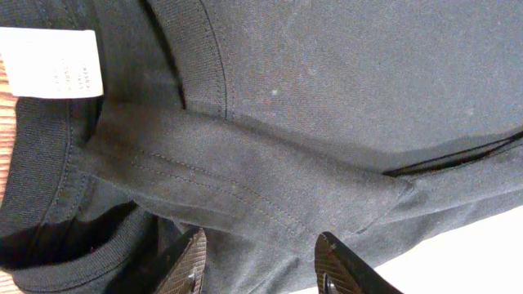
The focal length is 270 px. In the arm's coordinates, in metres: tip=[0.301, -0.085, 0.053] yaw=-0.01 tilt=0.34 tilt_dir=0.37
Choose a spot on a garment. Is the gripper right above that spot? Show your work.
Garment: at (267, 118)
Going straight down, the gripper lands at: (233, 186)
Gap right in the picture ≈ 0.022 m
Gap up in the picture ≈ 0.031 m
Picture right, in the arm's axes = (cos(yaw), sin(yaw)) = (cos(-0.01), sin(-0.01)) = (1.000, -0.010)
Picture up, in the arm's axes = (-sin(yaw), cos(yaw)) = (0.010, 1.000)
Move = gap right * picture right + gap up * picture up = 0.022 * (1.000, -0.010) + 0.031 * (0.010, 1.000) = (0.022, 0.031) m
Target = tip + move = (0.301, -0.085) + (0.022, 0.031) = (0.323, -0.054) m
Length of the move = sqrt(0.022^2 + 0.031^2) = 0.038 m
Lined up (within 0.02 m)? 0.038 >= 0.02, so no
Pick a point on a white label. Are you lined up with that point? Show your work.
White label: at (60, 80)
Going straight down, the gripper lands at: (233, 186)
Gap right in the picture ≈ -0.069 m
Gap up in the picture ≈ 0.052 m
Picture right, in the arm's axes = (cos(yaw), sin(yaw)) = (cos(-0.01), sin(-0.01)) = (1.000, -0.010)
Picture up, in the arm's axes = (-sin(yaw), cos(yaw)) = (0.010, 1.000)
Move = gap right * picture right + gap up * picture up = -0.069 * (1.000, -0.010) + 0.052 * (0.010, 1.000) = (-0.068, 0.053) m
Target = tip + move = (0.301, -0.085) + (-0.068, 0.053) = (0.233, -0.032) m
Length of the move = sqrt((-0.068)^2 + 0.053^2) = 0.086 m
Lined up (within 0.02 m)? 0.086 >= 0.02, so no
